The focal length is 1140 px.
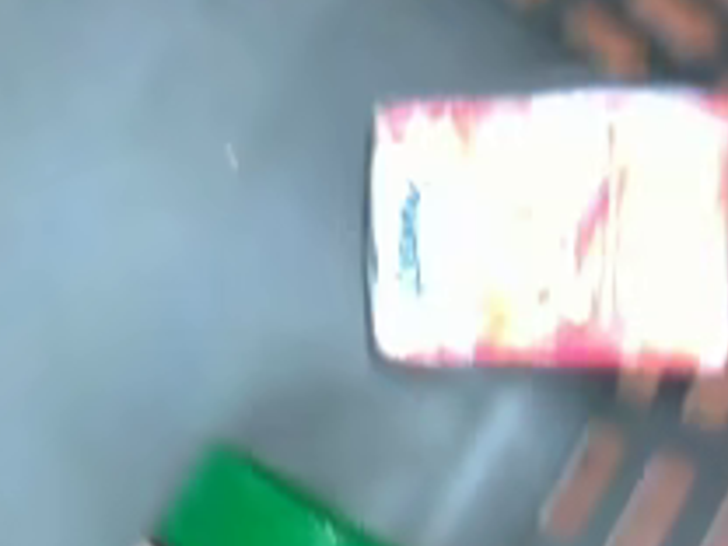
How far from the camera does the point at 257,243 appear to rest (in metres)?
0.272

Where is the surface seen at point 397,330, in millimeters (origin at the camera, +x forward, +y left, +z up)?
(262, -6, -13)

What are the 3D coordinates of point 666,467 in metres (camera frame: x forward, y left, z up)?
(0.257, -0.062, -0.040)

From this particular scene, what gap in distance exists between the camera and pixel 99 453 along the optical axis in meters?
0.262

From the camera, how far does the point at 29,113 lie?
254 millimetres

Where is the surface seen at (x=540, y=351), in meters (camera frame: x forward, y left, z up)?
(0.254, -0.036, -0.016)

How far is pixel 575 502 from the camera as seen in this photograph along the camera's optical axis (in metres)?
0.272

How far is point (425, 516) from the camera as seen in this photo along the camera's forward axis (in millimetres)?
286

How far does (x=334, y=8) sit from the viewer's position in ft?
0.898

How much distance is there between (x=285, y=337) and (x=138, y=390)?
37mm

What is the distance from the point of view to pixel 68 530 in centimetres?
26.1

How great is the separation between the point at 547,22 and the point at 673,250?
0.060 metres

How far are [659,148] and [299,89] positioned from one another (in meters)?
0.082

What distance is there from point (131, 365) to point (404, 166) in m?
0.078

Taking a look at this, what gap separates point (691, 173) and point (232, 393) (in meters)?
0.111

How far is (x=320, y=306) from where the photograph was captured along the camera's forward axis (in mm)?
276

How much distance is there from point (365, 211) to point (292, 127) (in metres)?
0.027

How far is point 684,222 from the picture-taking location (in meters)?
0.244
